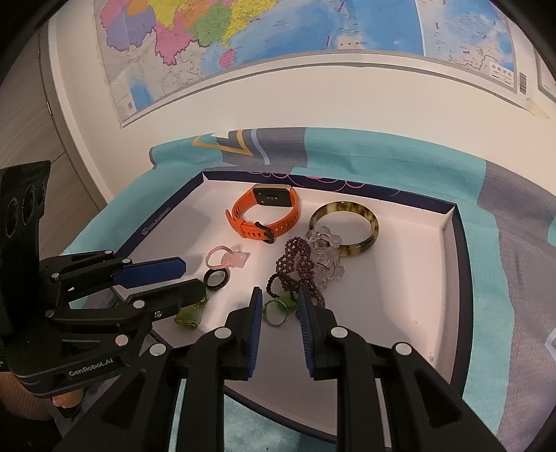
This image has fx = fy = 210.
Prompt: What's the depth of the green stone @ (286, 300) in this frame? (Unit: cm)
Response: About 14 cm.

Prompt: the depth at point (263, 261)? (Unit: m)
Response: Estimated at 0.18 m.

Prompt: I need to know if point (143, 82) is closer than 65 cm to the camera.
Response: Yes.

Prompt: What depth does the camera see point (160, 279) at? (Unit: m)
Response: About 0.15 m.

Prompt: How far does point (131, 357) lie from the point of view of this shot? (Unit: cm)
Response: I'd say 7 cm.

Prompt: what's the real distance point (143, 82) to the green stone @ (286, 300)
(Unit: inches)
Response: Around 22 in, point to point.

